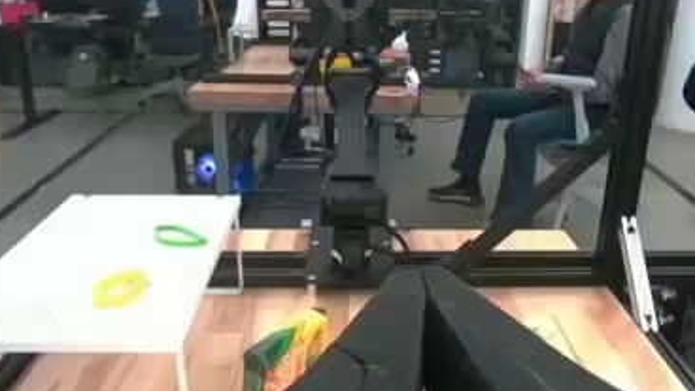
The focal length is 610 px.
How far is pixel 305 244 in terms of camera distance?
97.4 cm

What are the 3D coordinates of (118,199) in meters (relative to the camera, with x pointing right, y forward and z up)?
(-0.291, 0.785, -0.005)

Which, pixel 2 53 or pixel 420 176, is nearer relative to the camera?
pixel 420 176

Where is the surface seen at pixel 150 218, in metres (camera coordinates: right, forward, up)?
(-0.231, 0.726, -0.026)

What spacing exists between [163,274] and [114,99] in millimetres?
4885

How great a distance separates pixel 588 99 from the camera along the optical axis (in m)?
2.381

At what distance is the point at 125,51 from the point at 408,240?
4.440 meters

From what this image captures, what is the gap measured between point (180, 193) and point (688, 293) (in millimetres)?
2416

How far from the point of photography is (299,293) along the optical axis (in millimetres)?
846

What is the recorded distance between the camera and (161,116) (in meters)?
4.957

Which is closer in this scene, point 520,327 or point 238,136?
point 520,327

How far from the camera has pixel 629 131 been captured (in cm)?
76.4

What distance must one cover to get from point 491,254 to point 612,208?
18.2cm

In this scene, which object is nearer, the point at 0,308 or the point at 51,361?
the point at 0,308

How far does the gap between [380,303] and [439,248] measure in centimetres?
88.8

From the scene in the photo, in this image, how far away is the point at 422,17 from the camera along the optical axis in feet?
2.140

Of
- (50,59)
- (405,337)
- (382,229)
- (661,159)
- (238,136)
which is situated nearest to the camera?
(405,337)

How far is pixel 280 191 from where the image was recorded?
2.978 m

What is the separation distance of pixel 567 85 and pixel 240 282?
74.63 inches

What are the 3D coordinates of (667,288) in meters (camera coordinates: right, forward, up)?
(0.455, 0.850, -0.132)

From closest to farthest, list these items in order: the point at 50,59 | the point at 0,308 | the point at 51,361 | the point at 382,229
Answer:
1. the point at 0,308
2. the point at 51,361
3. the point at 382,229
4. the point at 50,59

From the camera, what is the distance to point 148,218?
0.726 metres

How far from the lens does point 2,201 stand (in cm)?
344.2
